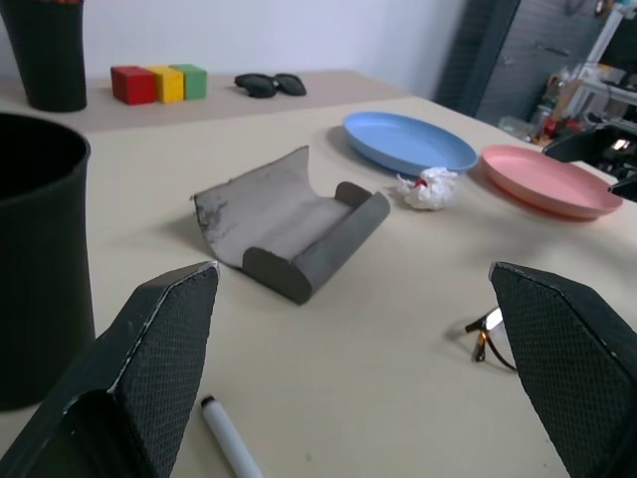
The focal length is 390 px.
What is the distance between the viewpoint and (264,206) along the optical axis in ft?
1.170

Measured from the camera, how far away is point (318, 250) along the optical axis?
0.917 feet

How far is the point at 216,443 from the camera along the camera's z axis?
18.4 cm

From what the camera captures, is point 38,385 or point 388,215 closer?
point 38,385

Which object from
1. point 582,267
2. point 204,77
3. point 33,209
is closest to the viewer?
point 33,209

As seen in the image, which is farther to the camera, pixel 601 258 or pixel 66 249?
pixel 601 258

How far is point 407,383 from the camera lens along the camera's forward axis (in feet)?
0.774

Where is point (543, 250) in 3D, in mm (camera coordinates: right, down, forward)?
(236, 10, 411)

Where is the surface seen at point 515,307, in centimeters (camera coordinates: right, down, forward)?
(4.5, 1.5, 9.0)

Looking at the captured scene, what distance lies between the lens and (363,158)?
1.701ft

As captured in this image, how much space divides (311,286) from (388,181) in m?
0.252

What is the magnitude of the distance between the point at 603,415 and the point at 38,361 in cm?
20.7

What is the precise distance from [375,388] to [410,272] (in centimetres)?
12.7

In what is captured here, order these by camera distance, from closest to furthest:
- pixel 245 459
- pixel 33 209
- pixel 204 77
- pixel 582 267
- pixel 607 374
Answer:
pixel 607 374 → pixel 33 209 → pixel 245 459 → pixel 582 267 → pixel 204 77

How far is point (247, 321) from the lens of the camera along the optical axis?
0.250m

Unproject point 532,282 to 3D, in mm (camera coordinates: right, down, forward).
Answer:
(45, 9, 83)

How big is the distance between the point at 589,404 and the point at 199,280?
0.078m

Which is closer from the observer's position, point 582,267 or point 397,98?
point 582,267

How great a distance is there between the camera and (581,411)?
0.067 m

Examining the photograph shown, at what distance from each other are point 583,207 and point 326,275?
37.4 centimetres

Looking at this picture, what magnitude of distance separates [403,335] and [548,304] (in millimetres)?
199

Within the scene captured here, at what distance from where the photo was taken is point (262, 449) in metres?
0.186

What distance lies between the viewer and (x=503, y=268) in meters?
0.094
